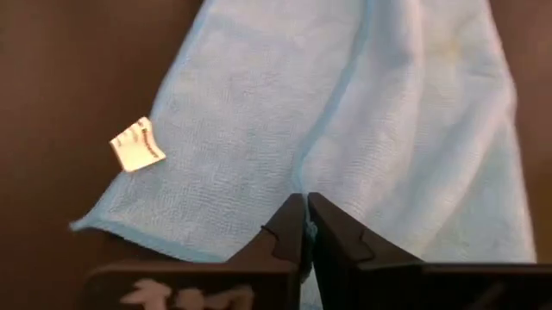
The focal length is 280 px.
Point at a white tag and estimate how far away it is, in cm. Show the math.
Position in the image: (138, 145)
Endpoints: (115, 154), (153, 138)
Size in pixels = √((153 - 115)² + (154 - 138)²) = 41 px
Actual size ≈ 2.0 cm
Distance = focal length × actual size / size in pixels = 280 × 2.0 / 41 = 13.7 cm
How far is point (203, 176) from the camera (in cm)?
13.9
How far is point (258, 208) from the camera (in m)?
0.138
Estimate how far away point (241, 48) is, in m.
0.169
